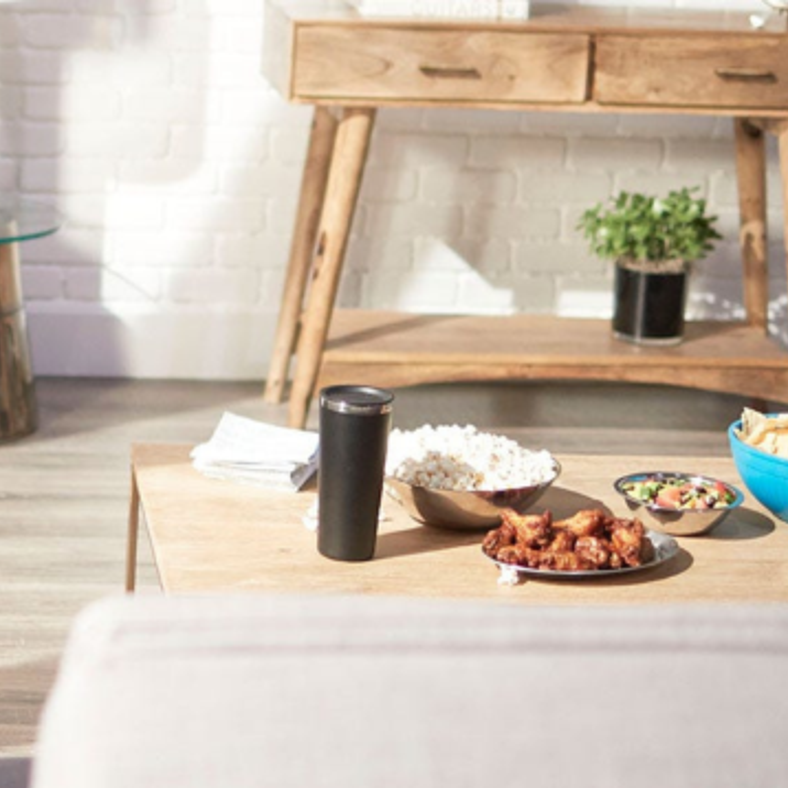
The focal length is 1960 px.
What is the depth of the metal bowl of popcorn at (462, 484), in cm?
239.6
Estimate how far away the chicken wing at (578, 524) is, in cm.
226.4
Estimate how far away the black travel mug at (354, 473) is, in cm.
218.2
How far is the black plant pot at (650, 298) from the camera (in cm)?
424.6
